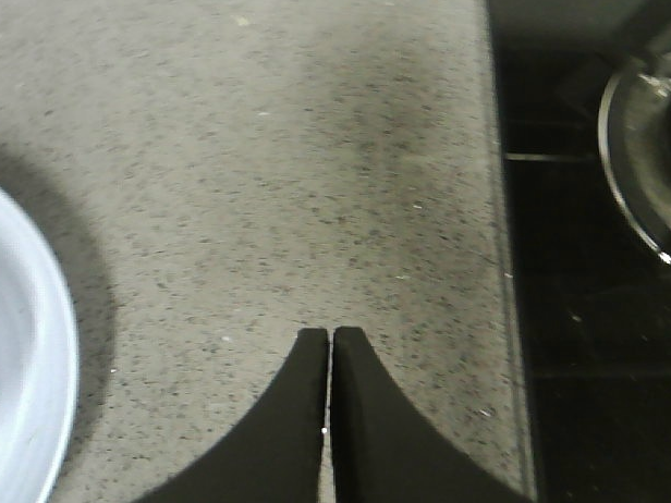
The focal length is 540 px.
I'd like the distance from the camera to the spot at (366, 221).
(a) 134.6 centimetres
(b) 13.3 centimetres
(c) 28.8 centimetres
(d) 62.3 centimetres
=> (c)
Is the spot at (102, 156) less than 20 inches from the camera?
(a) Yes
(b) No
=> (a)
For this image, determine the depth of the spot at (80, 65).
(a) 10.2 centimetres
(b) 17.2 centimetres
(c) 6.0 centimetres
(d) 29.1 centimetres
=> (d)
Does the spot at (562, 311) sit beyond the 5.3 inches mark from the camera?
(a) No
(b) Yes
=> (b)
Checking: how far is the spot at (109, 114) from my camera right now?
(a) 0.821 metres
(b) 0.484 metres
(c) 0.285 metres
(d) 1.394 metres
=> (c)
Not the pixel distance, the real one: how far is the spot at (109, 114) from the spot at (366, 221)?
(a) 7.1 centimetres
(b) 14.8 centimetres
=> (b)
